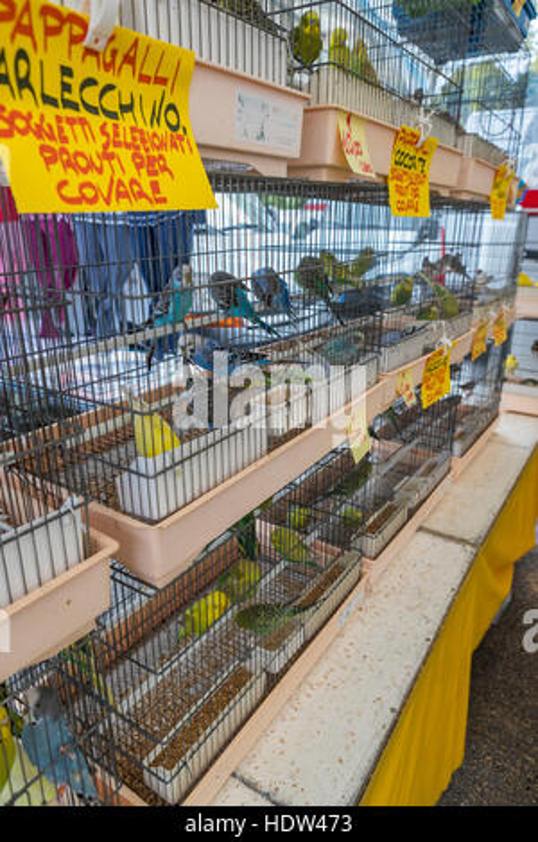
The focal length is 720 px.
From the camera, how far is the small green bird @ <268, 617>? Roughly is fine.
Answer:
approximately 1.3 m
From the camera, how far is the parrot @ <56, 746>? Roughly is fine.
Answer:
approximately 1.0 m
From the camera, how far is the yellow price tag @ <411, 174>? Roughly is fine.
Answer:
approximately 1.4 m
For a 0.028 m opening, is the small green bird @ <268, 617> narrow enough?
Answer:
nope
